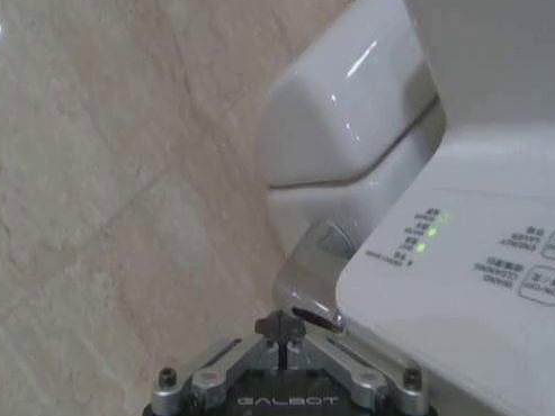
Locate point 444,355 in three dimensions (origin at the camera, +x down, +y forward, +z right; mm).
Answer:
(36, 118, 54)

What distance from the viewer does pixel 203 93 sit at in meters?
0.35

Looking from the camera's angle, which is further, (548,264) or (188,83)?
(188,83)

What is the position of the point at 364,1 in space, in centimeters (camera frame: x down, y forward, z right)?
(-10.7, 25.2, 5.9)

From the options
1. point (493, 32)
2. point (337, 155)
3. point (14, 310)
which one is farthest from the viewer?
point (14, 310)

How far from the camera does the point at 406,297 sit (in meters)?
0.14

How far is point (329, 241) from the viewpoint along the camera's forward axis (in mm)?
238

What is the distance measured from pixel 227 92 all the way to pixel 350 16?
150mm

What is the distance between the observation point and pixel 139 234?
32.5 cm

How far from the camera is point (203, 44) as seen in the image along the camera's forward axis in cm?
35.0

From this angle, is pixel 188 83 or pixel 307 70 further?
pixel 188 83

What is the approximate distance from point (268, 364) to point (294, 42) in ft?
0.98

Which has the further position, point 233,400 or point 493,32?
point 493,32

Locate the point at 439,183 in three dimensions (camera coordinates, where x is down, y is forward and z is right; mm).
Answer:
(-8, 170, 75)

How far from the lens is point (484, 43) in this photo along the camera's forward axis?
5.93 inches

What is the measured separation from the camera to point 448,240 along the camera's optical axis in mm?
146

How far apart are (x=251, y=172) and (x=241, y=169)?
0.43 inches

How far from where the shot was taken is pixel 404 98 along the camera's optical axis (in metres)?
0.22

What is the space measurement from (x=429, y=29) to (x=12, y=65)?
0.32m

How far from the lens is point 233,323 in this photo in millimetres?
357

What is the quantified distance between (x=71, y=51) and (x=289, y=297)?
25.1 centimetres

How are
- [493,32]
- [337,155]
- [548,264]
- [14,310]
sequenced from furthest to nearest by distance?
1. [14,310]
2. [337,155]
3. [493,32]
4. [548,264]

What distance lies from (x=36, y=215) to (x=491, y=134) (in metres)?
0.33
